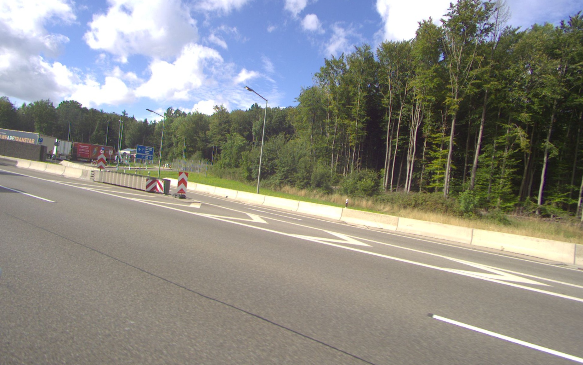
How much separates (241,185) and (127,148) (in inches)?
746

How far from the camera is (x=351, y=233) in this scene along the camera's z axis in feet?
42.2

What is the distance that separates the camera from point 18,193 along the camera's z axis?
38.8ft

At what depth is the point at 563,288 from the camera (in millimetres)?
7258

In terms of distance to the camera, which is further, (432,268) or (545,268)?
(545,268)

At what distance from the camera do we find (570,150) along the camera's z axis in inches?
1892

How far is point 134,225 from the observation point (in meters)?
8.28

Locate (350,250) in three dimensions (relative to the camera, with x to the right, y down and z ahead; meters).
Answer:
(1.68, 1.85, 8.78)

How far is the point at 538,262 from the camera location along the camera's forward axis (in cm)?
1163

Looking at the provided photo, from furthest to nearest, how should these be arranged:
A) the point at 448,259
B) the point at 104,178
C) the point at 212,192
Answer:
the point at 212,192
the point at 104,178
the point at 448,259

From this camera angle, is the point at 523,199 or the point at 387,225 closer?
the point at 387,225

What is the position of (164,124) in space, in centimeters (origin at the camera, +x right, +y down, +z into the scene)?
(-1599, -700, 3939)

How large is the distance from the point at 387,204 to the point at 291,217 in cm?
1799

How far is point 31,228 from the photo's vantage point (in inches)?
254

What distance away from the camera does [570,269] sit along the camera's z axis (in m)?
10.7

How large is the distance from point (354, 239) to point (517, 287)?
5.09 metres

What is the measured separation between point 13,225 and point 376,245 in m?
9.56

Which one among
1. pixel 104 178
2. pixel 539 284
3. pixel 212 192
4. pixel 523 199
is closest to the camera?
pixel 539 284

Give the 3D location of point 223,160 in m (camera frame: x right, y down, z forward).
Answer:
(-12.94, -3.95, 59.75)

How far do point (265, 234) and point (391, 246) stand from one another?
432 cm

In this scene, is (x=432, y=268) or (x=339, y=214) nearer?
(x=432, y=268)

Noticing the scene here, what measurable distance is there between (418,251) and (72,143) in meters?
71.6

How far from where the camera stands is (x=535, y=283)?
7.43 m
